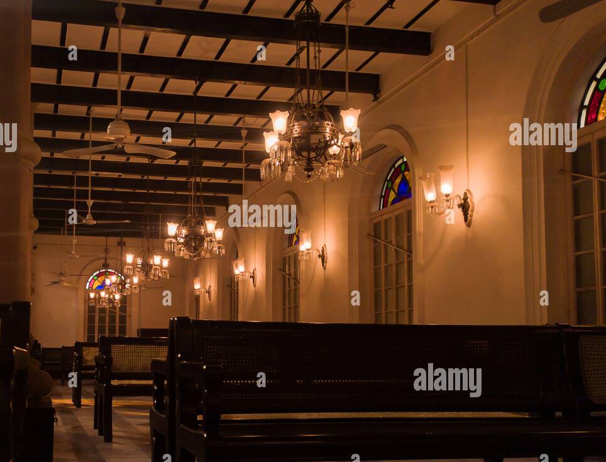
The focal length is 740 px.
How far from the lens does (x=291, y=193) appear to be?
14.0 m

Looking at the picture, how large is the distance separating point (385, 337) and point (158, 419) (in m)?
0.94

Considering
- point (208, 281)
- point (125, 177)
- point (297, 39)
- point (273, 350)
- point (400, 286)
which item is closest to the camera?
point (273, 350)

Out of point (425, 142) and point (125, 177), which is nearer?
point (425, 142)

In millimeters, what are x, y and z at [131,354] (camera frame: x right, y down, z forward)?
(-1482, 1072, 6345)

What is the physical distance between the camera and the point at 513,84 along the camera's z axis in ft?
24.7

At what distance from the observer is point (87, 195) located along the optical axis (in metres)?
18.5

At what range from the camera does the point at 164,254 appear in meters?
24.0

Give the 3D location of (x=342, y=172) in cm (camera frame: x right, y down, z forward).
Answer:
(33, -50, 639)

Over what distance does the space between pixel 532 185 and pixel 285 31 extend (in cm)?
343

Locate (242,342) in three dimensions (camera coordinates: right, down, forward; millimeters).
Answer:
(-218, 400, 2658)

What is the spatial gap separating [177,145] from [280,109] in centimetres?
315

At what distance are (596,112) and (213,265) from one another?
1420cm

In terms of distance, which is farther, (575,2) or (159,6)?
(159,6)

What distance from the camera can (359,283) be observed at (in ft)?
36.2

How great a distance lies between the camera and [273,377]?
2.66m

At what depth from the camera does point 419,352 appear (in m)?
2.83

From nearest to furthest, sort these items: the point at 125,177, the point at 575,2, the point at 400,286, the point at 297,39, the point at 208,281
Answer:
the point at 575,2 → the point at 297,39 → the point at 400,286 → the point at 125,177 → the point at 208,281

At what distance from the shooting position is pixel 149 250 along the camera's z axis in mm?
13417

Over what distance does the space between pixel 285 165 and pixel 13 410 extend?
4.38 m

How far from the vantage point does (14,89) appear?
12.0ft

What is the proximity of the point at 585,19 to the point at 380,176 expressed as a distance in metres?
4.81

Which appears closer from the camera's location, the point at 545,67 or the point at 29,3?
the point at 29,3
